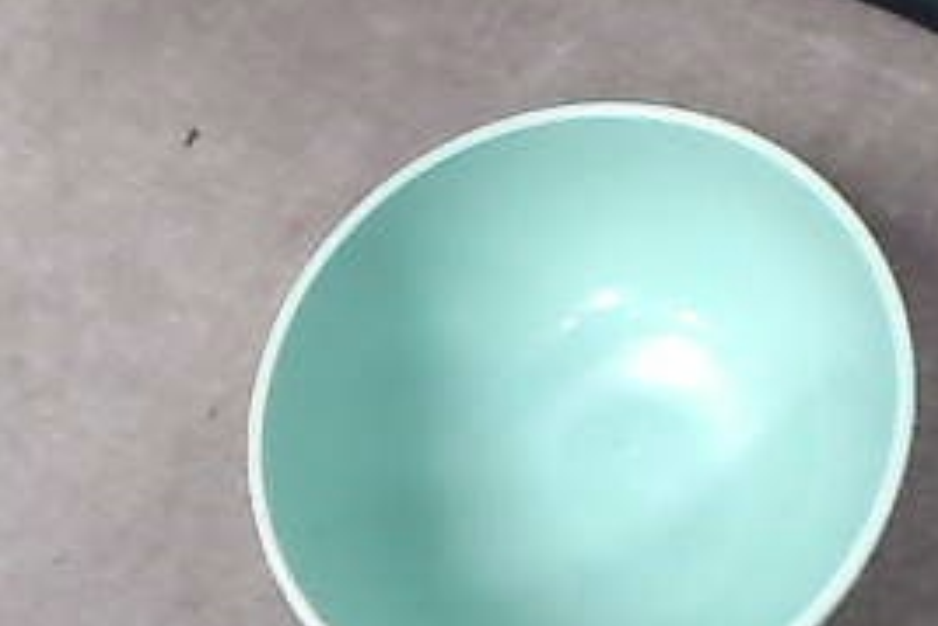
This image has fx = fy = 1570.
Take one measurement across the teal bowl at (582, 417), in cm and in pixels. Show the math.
Real span ≈ 11.5 cm
Edges: (254, 487), (913, 355)
Span in pixels = √((913 − 254)² + (487 − 355)²) = 672 px
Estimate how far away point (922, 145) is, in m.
0.331
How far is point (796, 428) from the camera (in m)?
0.306
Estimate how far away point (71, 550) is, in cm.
37.0
